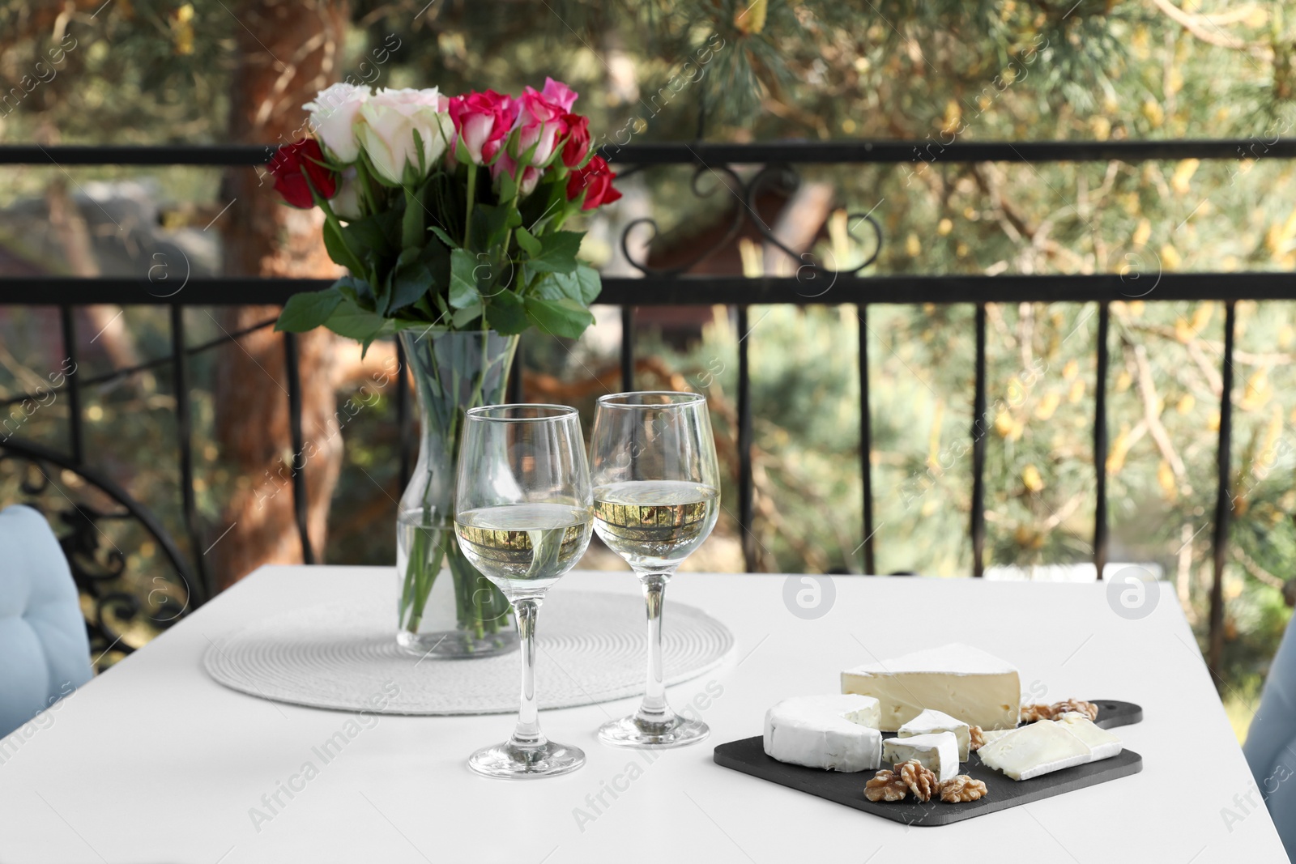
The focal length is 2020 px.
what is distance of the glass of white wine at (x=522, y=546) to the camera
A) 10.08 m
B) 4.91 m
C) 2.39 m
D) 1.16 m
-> D
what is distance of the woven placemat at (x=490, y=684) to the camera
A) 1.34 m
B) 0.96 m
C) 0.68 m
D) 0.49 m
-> A
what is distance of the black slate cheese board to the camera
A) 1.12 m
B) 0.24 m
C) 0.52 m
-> A
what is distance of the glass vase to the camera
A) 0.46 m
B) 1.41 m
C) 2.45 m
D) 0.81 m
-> B
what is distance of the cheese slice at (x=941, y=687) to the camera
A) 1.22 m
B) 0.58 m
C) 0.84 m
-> A
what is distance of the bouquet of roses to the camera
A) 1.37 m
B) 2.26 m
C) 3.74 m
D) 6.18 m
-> A
